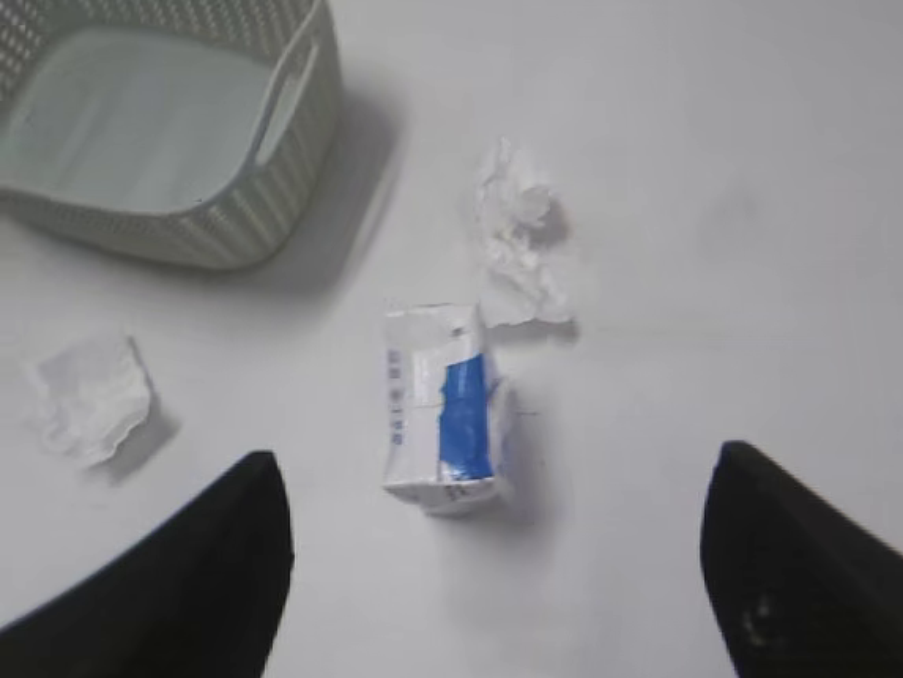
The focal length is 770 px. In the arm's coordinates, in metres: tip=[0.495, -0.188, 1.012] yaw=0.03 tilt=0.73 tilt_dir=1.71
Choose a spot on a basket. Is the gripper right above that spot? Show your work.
Basket: pixel (237, 223)
Going straight down, the gripper lands at: (540, 559)
Offset right in the picture: about -0.119 m
Offset up in the picture: about 0.134 m
Picture right, in the arm's axes = (cos(yaw), sin(yaw)) = (cos(0.03), sin(0.03)) = (1.000, 0.030)
Picture up, in the arm's axes = (-sin(yaw), cos(yaw)) = (-0.030, 1.000)
Move = offset right * picture right + offset up * picture up = -0.119 * (1.000, 0.030) + 0.134 * (-0.030, 1.000) = (-0.123, 0.130) m
Target = tip + move = (0.495, -0.188) + (-0.123, 0.130) = (0.372, -0.058) m
Length of the move = sqrt((-0.123)^2 + 0.130^2) = 0.179 m
Lined up (within 0.02 m)? 0.179 >= 0.02, so no
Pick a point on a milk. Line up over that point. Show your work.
Milk: pixel (443, 412)
Going straight down, the gripper lands at: (540, 559)
Offset right in the picture: about -0.027 m
Offset up in the picture: about 0.043 m
Picture right, in the arm's axes = (cos(yaw), sin(yaw)) = (cos(0.03), sin(0.03)) = (1.000, 0.030)
Picture up, in the arm's axes = (-sin(yaw), cos(yaw)) = (-0.030, 1.000)
Move = offset right * picture right + offset up * picture up = -0.027 * (1.000, 0.030) + 0.043 * (-0.030, 1.000) = (-0.028, 0.042) m
Target = tip + move = (0.495, -0.188) + (-0.028, 0.042) = (0.467, -0.146) m
Length of the move = sqrt((-0.028)^2 + 0.042^2) = 0.050 m
Lined up before the move (within 0.02 m)? 0.050 >= 0.02, so no
